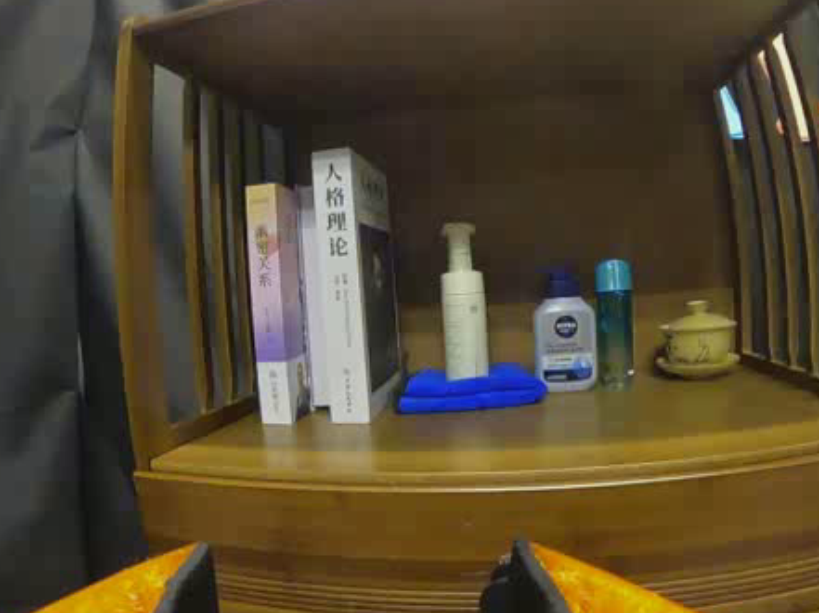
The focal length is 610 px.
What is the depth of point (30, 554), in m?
0.78
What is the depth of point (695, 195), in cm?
63.2
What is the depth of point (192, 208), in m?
0.51
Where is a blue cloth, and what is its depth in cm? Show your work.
Location: (509, 387)
Edge pixels: (402, 393), (543, 383)
Span in the image = √((543 - 402)² + (393 - 383)²) = 141 px
Actual span ≈ 12.8 cm
Depth = focal length × actual span / span in the image = 610 × 12.8 / 141 = 55.4 cm
